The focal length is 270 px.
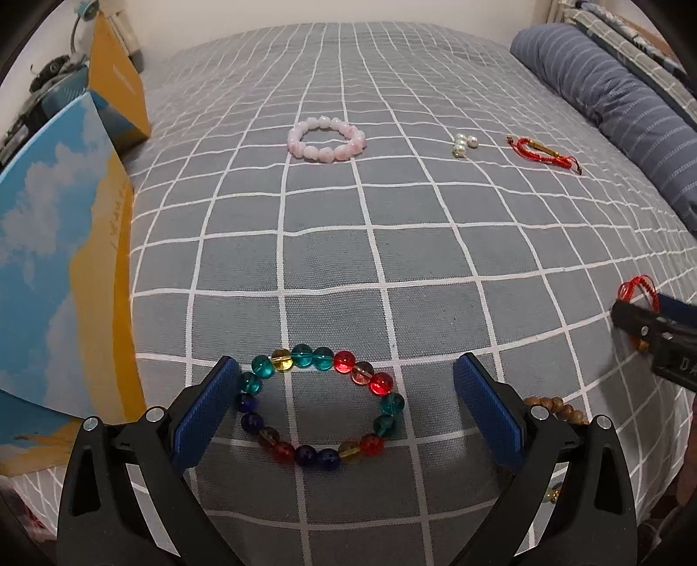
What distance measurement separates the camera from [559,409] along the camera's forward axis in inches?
3.48

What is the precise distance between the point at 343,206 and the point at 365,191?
0.020 metres

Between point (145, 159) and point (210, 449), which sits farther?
point (145, 159)

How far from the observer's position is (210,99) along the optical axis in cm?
32.4

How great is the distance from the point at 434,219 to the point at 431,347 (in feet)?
0.248

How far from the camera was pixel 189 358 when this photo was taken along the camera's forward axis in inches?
4.29

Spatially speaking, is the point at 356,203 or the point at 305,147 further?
the point at 305,147

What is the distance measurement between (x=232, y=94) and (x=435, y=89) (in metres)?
0.320

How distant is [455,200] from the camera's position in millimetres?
156

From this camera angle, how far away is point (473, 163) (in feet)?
0.603

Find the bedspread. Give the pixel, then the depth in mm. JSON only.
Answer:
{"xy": [331, 261], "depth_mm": 135}

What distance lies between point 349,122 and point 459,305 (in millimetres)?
202

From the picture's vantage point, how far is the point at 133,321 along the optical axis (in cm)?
11.7

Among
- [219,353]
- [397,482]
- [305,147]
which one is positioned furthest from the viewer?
[305,147]

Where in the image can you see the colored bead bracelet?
[320, 407]

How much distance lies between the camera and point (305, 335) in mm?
118

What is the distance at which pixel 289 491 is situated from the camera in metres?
0.083

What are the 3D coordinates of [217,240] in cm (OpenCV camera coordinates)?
(-7.5, -2.6, 14.2)

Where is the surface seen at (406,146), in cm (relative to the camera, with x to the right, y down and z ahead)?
(4.9, -11.4, 19.4)
